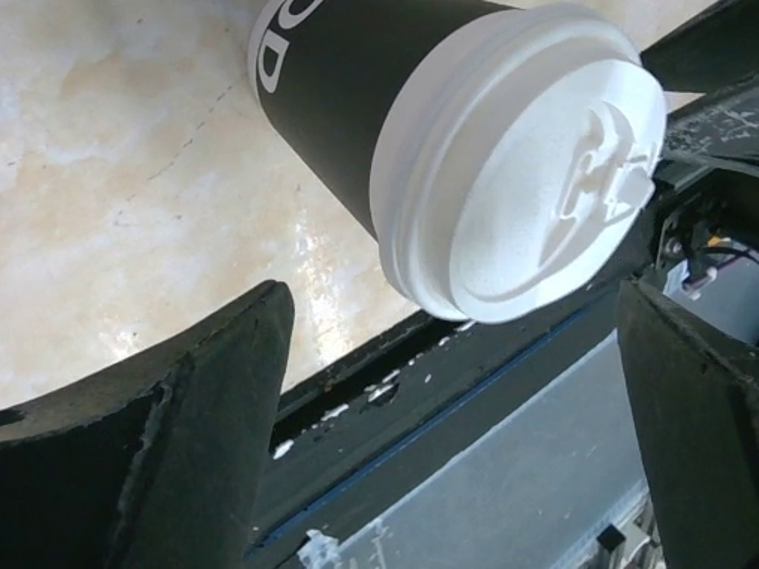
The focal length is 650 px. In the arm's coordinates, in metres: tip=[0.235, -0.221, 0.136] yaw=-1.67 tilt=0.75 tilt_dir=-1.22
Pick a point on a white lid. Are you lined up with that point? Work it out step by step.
White lid: pixel (518, 145)
Where the gripper would land, going straight down: (425, 275)
Error right in the picture ~ 0.021 m
Error up in the picture ~ 0.031 m
Picture right, in the arm's axes = (cos(yaw), sin(yaw)) = (cos(-1.67), sin(-1.67)) = (-0.099, -0.995)
Picture up, in the arm's axes = (-sin(yaw), cos(yaw)) = (0.995, -0.099)
Move = error right * picture right + error up * picture up = 0.021 * (-0.099, -0.995) + 0.031 * (0.995, -0.099) = (0.029, -0.024) m
Goal = tip + move = (0.235, -0.221) + (0.029, -0.024) = (0.264, -0.245) m
Length of the move = sqrt(0.029**2 + (-0.024)**2) = 0.038 m
Lined up (within 0.02 m)? 0.038 >= 0.02, so no
